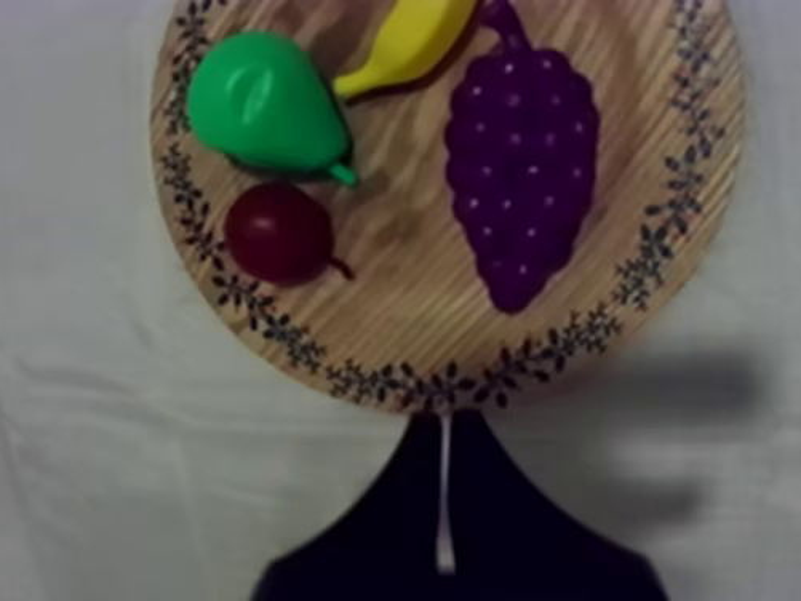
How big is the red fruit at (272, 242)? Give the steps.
Actual size: about 5.0 cm
Opposite edges: (244, 271), (314, 201)
Size in pixels = sqrt((314 - 244)^2 + (271 - 201)^2) = 99 px
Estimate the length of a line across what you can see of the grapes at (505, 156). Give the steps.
Actual size: about 6.2 cm
Opposite edges: (450, 153), (595, 161)
Size in pixels = sqrt((595 - 450)^2 + (161 - 153)^2) = 145 px
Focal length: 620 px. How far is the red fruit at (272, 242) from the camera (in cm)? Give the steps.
Distance = focal length * actual size / size in pixels = 620 * 5.0 / 99 = 31.3 cm
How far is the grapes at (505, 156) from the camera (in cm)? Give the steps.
Distance = focal length * actual size / size in pixels = 620 * 6.2 / 145 = 26.5 cm
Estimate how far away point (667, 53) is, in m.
0.261
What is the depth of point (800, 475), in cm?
27.8
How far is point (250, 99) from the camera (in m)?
0.267
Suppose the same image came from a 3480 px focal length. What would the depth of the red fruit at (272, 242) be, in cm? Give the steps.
Distance = focal length * actual size / size in pixels = 3480 * 5.0 / 99 = 175.8 cm
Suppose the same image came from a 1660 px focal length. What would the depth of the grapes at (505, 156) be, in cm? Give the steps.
Distance = focal length * actual size / size in pixels = 1660 * 6.2 / 145 = 71.0 cm
